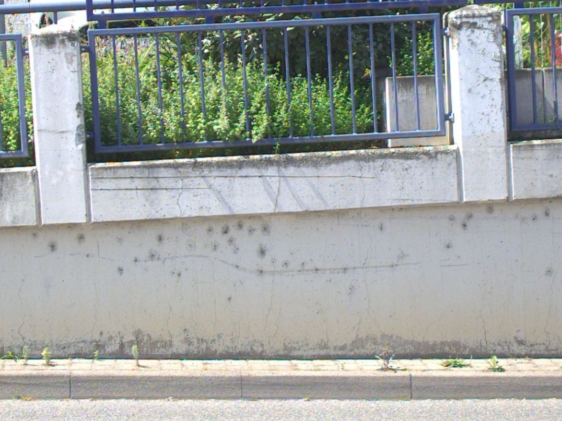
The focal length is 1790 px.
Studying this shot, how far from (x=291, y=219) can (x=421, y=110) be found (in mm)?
1104

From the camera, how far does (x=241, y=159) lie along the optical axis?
11.0 metres

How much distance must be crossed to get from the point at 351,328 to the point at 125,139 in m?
1.81

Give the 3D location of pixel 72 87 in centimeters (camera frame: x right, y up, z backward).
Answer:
(-125, 73, -1066)

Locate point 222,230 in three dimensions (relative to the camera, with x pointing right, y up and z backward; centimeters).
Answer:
(-36, -12, -1089)

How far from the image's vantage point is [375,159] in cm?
1085

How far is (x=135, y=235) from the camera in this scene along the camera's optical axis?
427 inches

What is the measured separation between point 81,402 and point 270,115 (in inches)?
82.6

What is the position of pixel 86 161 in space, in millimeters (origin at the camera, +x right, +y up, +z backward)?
(-1167, 291, -10688)

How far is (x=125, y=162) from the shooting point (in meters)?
11.0

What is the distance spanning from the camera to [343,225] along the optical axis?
10.9 meters

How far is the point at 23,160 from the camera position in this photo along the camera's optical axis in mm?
10843

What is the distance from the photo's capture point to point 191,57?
11118mm

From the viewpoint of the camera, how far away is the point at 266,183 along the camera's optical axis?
426 inches

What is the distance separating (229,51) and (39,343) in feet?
8.04

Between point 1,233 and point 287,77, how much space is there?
7.61ft

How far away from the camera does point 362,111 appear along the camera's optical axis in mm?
11220

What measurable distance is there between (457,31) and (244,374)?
8.14ft
